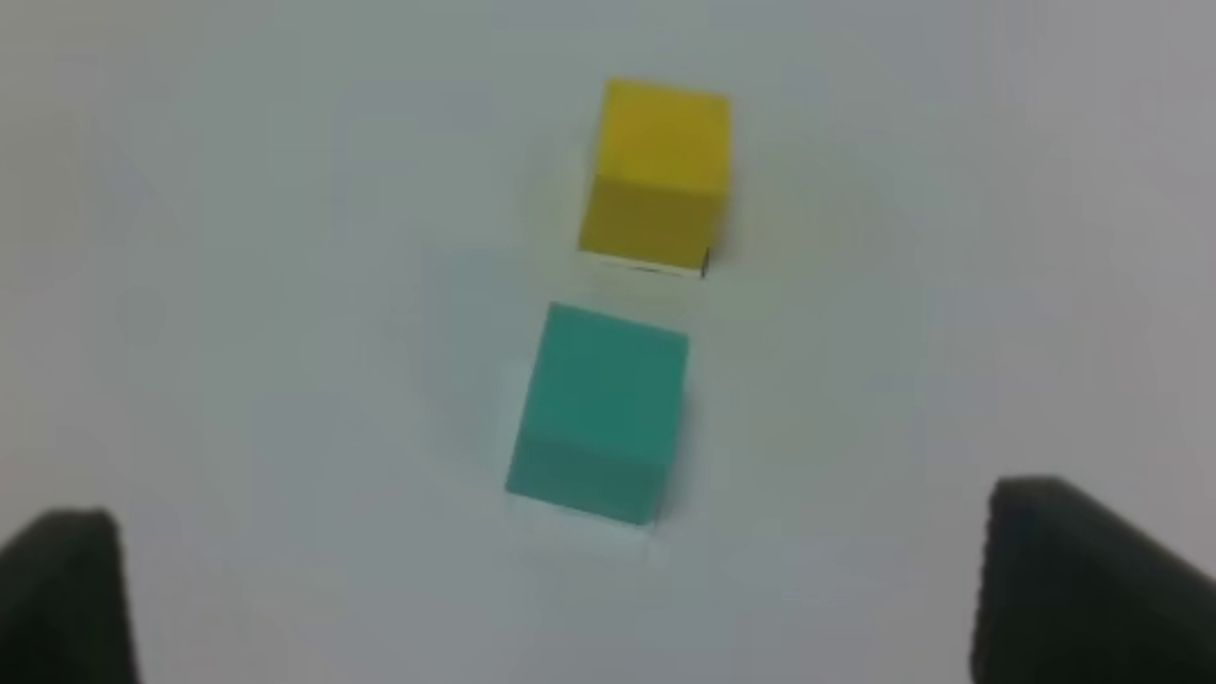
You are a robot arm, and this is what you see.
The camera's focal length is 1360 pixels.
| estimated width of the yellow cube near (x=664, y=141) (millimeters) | 41 |
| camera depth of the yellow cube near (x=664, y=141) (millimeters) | 415 |
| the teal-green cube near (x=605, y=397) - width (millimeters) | 40 |
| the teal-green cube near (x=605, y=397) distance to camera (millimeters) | 359 |
